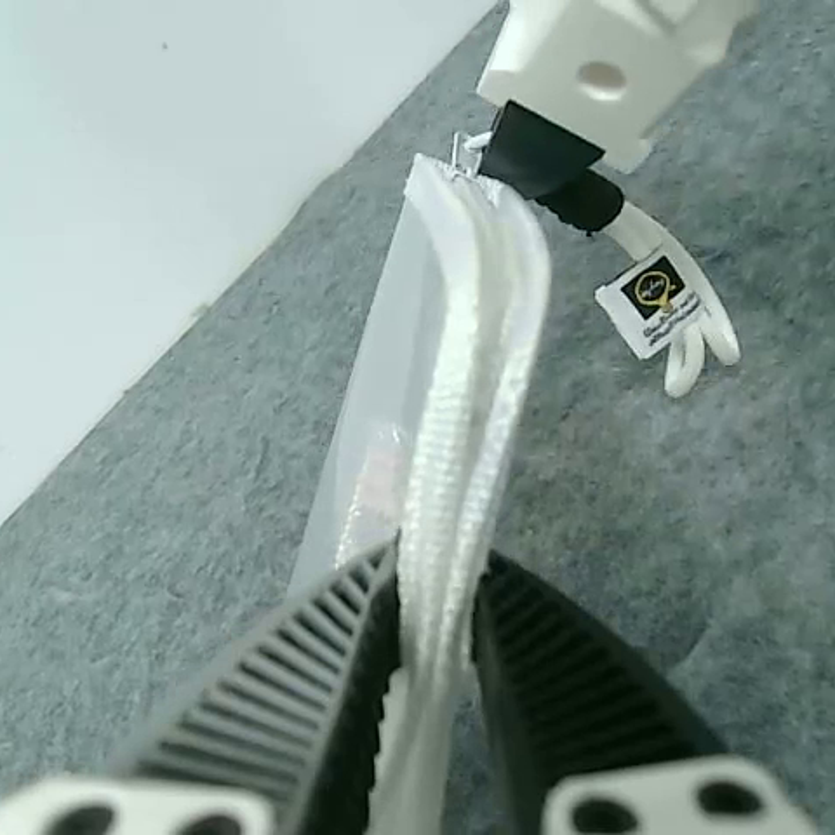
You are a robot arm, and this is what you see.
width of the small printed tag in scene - 2.6 centimeters.
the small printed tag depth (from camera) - 25.6 centimeters.
